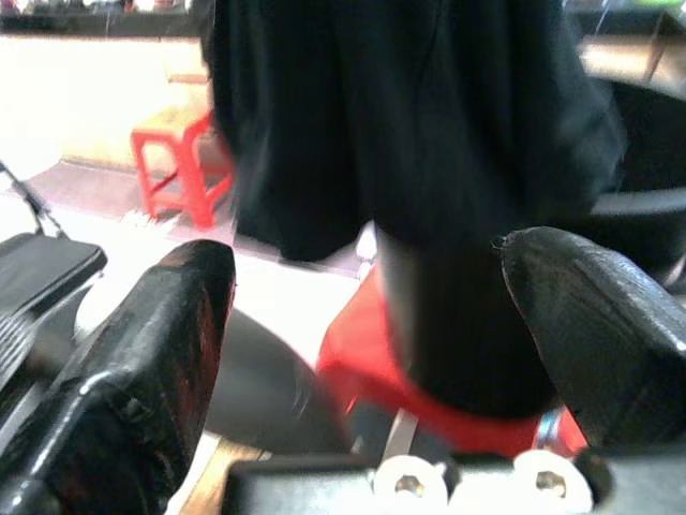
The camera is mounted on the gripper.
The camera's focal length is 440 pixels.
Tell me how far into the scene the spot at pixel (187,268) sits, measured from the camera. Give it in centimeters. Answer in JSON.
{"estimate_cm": 7.6}

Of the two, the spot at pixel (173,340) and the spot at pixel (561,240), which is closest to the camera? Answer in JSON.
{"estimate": "spot at pixel (173,340)"}

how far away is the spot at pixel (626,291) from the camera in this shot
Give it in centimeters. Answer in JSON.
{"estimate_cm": 6.6}

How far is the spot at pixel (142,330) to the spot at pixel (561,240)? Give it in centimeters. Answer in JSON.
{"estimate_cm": 7.7}

